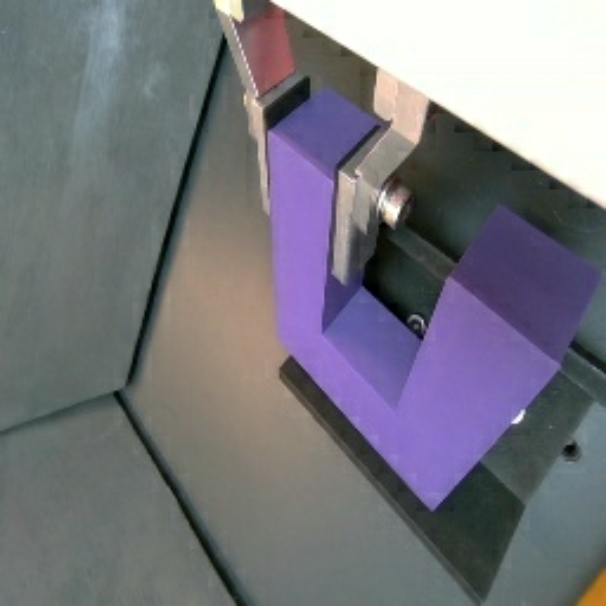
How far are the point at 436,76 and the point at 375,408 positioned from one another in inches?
4.47

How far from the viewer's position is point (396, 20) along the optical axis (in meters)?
0.071

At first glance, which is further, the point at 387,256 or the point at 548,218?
the point at 387,256

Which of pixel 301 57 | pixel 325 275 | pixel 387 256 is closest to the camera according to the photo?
pixel 325 275

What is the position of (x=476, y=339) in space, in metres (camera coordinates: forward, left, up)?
(0.102, -0.050, -0.008)

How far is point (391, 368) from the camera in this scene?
0.160 m

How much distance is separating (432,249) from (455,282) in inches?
1.90

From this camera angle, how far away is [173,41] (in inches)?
10.04

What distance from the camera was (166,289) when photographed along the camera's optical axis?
310 mm

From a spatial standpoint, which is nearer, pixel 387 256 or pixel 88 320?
pixel 387 256

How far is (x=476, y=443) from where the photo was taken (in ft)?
0.400

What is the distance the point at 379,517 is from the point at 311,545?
0.174ft

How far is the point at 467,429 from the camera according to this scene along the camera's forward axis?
0.123 m

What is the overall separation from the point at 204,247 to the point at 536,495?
23.6cm

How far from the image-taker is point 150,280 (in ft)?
1.007

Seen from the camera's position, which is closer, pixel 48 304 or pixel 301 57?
pixel 301 57

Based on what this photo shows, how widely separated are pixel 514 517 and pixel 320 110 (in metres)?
0.156

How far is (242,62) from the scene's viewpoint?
0.121 metres

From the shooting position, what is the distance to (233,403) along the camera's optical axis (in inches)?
10.71

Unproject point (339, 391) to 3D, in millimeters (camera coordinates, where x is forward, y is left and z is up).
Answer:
(178, -21, -32)

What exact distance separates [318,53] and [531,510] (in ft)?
0.713

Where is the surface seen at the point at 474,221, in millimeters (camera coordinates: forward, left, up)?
(180, -88, 30)

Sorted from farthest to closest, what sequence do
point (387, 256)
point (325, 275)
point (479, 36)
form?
point (387, 256), point (325, 275), point (479, 36)
